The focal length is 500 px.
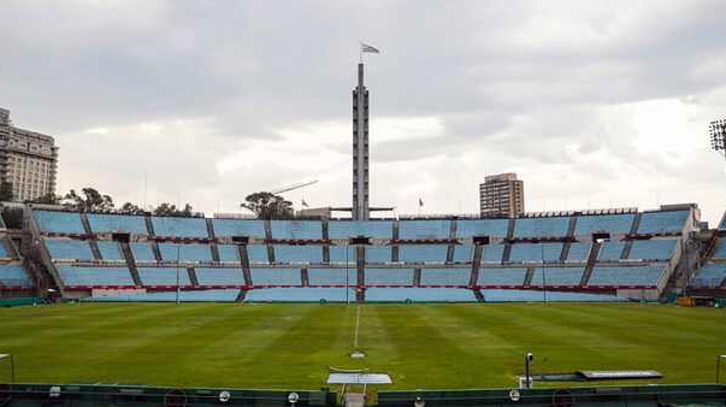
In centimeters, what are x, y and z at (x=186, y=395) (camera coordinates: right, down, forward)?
(-649, 705, 1803)

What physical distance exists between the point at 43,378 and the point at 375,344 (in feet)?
63.5

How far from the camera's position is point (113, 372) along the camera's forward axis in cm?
2553

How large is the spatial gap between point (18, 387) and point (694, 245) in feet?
294

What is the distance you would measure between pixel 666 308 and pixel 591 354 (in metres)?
36.8

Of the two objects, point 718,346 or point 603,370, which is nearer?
point 603,370

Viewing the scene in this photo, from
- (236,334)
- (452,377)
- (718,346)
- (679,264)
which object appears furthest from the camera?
(679,264)

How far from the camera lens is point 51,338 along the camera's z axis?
119 feet

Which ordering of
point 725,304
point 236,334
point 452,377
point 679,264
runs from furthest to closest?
point 679,264 > point 725,304 > point 236,334 > point 452,377

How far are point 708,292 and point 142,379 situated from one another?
2970 inches

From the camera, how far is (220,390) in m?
18.1

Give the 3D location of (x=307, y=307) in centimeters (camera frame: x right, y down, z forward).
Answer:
(-707, 1334, 6308)

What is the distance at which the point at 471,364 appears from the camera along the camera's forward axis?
2780cm

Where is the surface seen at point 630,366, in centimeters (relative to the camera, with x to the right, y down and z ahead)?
(1446, 885, 2680)

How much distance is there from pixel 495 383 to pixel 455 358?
610cm

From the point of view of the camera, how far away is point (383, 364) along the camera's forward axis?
2788 centimetres

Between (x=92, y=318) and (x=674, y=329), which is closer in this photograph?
(x=674, y=329)

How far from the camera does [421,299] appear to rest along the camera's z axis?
7494 cm

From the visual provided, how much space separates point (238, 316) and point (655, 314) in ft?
144

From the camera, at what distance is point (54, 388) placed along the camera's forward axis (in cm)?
1822

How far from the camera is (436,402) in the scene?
17953 millimetres

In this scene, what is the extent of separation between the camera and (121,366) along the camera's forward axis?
88.5ft

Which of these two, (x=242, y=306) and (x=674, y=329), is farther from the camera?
(x=242, y=306)
